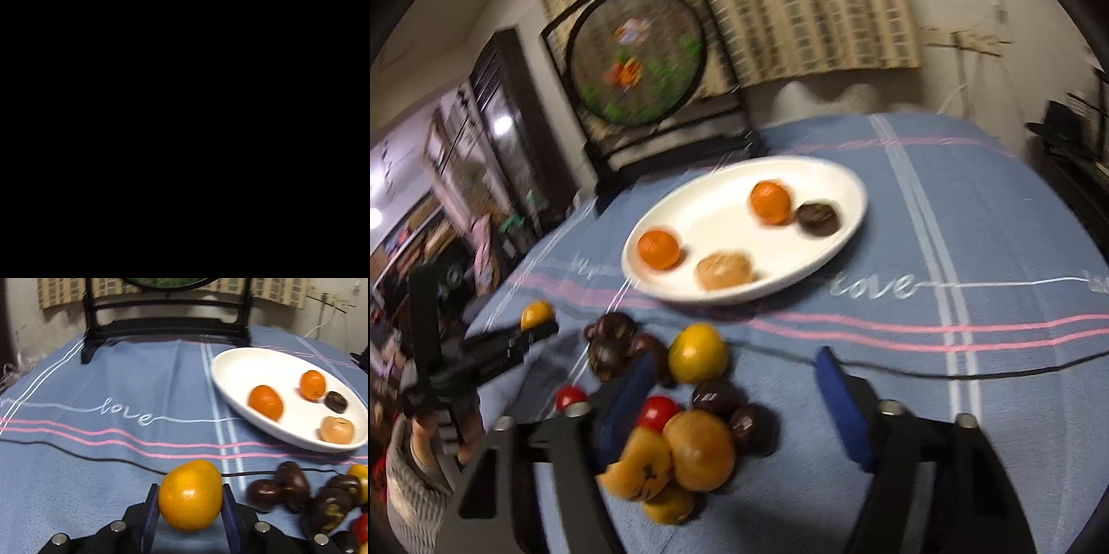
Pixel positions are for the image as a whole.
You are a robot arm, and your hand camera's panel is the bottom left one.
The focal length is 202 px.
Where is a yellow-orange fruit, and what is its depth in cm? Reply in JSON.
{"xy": [190, 496], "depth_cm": 9.6}
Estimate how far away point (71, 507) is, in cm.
13.6
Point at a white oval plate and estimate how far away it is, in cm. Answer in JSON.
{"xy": [241, 367], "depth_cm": 30.8}
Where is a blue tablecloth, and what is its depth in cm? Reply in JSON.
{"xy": [58, 485], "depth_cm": 14.8}
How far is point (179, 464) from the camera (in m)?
0.18
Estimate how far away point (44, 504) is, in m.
0.13
